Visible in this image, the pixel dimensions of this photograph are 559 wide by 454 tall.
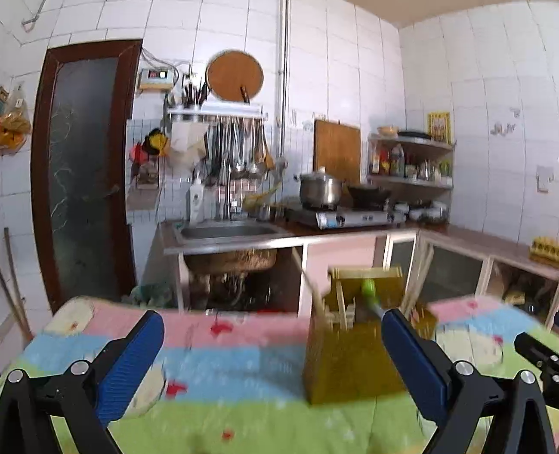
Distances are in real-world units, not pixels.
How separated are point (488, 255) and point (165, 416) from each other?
159.3 cm

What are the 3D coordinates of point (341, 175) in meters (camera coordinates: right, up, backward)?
(0.460, 0.383, -1.918)

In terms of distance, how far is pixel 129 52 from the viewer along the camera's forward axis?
1.135 metres

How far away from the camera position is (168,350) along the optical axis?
36.3 cm

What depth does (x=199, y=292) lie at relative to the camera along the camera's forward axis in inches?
61.66

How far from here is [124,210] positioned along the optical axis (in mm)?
1335

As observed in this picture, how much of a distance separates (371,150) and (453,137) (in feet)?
2.469

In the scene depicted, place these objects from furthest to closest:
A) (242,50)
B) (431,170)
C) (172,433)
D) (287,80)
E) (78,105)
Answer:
(431,170)
(287,80)
(242,50)
(78,105)
(172,433)

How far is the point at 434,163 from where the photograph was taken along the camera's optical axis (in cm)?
192.2

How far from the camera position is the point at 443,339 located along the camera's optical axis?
396 mm

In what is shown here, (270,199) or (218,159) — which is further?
(270,199)

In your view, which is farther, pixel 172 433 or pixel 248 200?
pixel 248 200

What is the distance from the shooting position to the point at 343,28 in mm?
1737

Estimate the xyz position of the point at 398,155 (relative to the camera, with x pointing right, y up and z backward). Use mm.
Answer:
(958, 578, -1938)

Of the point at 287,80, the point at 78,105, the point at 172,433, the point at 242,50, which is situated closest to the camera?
the point at 172,433

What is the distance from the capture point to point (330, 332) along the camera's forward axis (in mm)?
257

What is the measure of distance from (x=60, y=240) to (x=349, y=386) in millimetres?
1657

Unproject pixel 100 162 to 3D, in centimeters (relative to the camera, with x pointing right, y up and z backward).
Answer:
(-100.1, 37.8, -122.6)

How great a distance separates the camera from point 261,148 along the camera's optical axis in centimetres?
156.9

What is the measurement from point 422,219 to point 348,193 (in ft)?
2.161

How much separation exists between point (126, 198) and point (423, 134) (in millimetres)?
2147

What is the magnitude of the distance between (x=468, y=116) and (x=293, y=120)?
4.757 ft

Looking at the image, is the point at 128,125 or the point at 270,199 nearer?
the point at 128,125
